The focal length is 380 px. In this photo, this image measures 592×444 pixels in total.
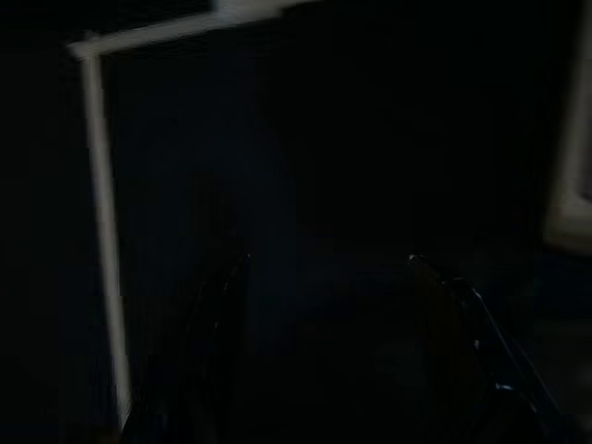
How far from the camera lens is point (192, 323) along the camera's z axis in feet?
0.257

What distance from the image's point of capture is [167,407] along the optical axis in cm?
6.4

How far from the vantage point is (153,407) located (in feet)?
0.210

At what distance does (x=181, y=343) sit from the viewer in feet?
0.243
